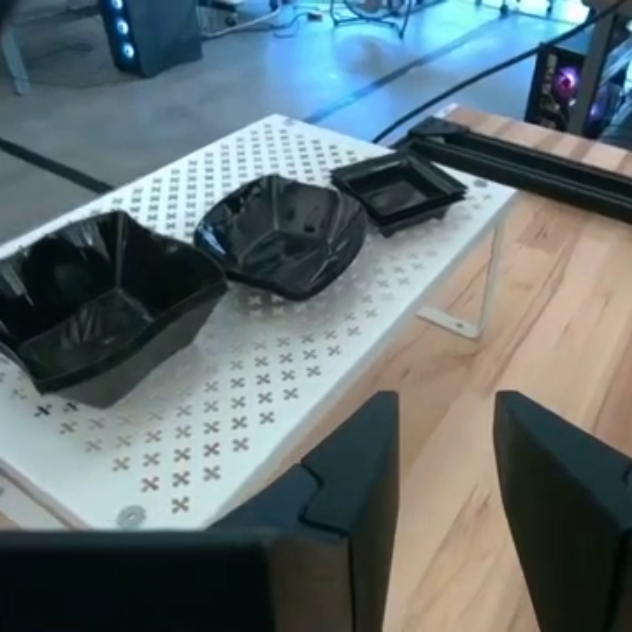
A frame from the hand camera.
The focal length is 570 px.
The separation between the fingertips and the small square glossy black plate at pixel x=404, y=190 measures 259 millimeters.
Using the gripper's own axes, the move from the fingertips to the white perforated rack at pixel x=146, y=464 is 108 millimeters left, 71 millimeters down and 90 millimeters forward.
